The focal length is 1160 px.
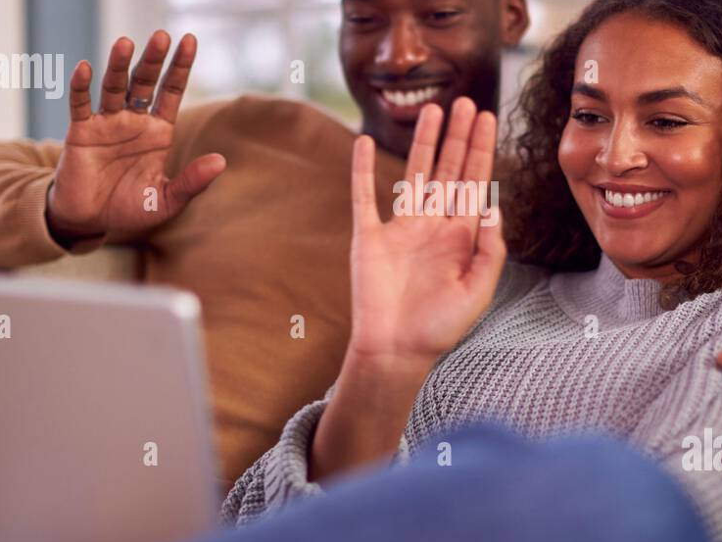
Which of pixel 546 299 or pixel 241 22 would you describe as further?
pixel 241 22

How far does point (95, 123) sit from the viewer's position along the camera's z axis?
151cm

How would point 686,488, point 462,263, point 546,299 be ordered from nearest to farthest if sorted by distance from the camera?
point 686,488 < point 462,263 < point 546,299

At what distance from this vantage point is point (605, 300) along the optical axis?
1353 millimetres

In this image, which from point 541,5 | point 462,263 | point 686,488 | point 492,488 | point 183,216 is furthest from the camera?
point 541,5

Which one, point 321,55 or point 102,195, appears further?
point 321,55

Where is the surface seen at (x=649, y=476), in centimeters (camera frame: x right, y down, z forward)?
(18, 13, 73)

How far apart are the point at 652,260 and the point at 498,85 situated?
62 centimetres

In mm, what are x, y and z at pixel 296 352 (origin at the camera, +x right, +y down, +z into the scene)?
(-85, 108, 1559)

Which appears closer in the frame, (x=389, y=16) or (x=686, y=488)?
(x=686, y=488)

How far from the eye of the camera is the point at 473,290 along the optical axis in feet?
3.52

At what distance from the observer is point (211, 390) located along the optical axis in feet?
5.10

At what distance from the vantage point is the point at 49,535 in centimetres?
81

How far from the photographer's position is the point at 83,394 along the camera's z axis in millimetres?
752

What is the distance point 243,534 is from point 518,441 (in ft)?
0.61

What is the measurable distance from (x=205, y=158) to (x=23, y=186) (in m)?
0.26

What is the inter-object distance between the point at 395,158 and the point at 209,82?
136 cm

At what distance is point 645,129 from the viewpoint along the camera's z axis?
1.27 meters

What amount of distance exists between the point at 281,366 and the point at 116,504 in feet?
2.59

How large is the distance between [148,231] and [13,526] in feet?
2.93

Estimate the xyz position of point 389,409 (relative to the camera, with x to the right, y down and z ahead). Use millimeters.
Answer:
(27, 128, 1083)

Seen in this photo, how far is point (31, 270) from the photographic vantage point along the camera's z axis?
1593mm

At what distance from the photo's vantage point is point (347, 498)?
0.73 metres
